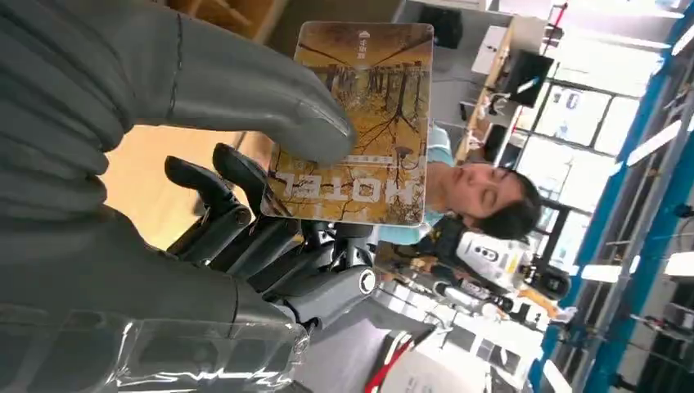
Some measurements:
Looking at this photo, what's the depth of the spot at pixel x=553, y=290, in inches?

About 75.5 inches.

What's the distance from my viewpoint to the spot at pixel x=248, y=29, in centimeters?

About 36.7 centimeters.

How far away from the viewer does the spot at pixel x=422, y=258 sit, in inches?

About 82.2 inches.

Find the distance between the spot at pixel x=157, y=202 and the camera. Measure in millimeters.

About 494 millimeters.

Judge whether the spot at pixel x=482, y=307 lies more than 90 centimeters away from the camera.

Yes.

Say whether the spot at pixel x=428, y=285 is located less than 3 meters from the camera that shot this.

Yes.

